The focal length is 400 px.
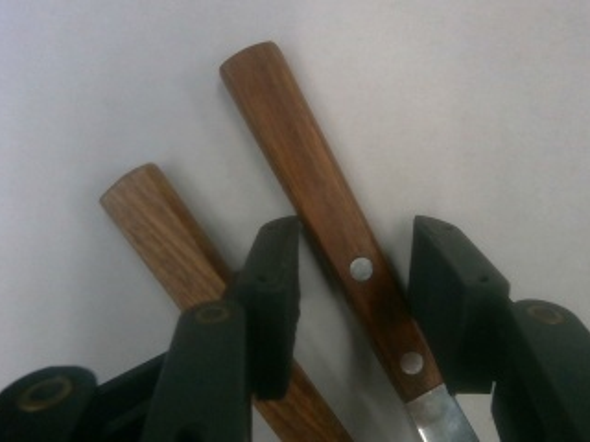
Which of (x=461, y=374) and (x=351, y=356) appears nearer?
(x=461, y=374)

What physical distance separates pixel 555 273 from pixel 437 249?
0.055 m

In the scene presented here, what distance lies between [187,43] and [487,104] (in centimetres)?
8.3

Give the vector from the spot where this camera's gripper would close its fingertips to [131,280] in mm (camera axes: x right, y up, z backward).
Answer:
(-61, -10, -2)

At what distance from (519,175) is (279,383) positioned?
85 mm

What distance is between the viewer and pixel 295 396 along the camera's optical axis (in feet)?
0.324

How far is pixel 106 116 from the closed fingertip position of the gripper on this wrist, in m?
0.076

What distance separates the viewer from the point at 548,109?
105 millimetres

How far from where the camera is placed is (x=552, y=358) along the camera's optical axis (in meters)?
0.050

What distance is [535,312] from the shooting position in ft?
0.197

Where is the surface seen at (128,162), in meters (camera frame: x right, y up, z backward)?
(-0.045, 0.016, -0.112)

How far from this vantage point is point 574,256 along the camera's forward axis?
0.106 meters

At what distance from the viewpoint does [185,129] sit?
0.364ft

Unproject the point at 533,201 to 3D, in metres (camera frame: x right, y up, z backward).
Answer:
(0.066, 0.005, -0.106)

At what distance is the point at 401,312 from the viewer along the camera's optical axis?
0.090m

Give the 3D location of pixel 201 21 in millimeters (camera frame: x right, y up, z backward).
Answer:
(-25, 54, -110)

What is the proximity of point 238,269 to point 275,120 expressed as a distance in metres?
0.041

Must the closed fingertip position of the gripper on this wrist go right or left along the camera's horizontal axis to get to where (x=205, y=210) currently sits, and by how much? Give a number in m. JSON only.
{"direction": "left", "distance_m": 0.040}

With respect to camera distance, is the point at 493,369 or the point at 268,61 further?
the point at 268,61

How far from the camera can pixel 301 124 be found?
0.102 meters

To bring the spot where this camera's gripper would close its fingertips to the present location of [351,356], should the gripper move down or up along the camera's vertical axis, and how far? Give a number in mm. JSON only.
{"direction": "down", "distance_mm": 31}

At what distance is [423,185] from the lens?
0.108 metres

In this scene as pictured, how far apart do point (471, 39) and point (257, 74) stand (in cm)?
5.9

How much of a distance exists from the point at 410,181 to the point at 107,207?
0.079 metres

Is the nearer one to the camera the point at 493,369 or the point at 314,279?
the point at 493,369
